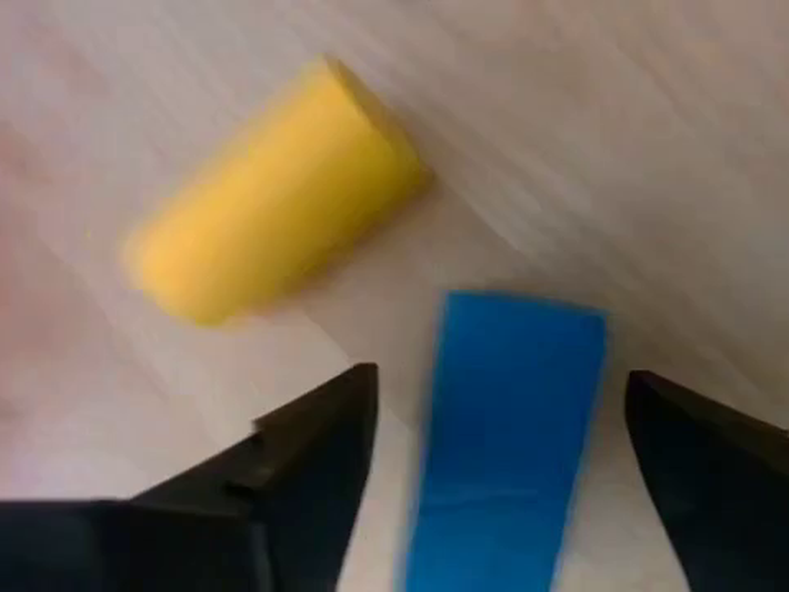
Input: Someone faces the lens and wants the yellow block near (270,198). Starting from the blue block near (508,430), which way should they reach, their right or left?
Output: right
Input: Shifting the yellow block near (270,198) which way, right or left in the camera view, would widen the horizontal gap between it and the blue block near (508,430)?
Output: left
